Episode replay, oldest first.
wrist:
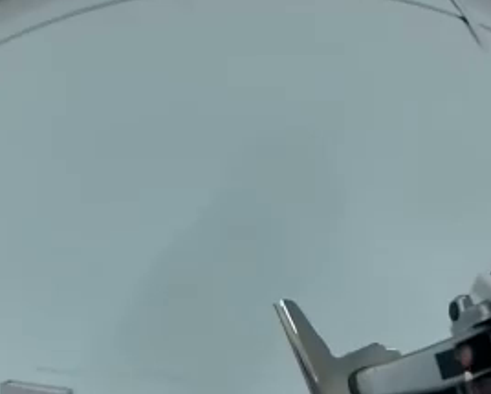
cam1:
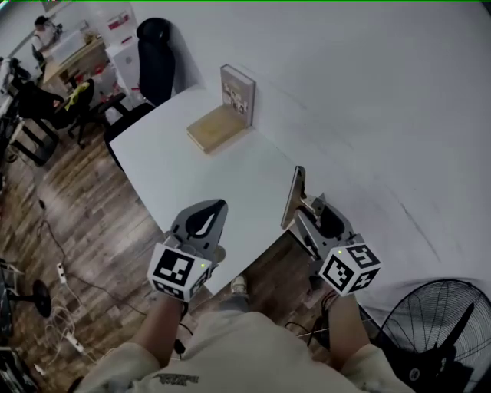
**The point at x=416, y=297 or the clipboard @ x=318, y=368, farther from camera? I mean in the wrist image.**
the point at x=416, y=297

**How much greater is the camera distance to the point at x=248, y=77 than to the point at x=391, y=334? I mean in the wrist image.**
approx. 21.1 centimetres

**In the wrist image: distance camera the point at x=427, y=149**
approx. 65.3 centimetres

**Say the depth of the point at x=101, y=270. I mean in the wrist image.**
approx. 50.2 centimetres

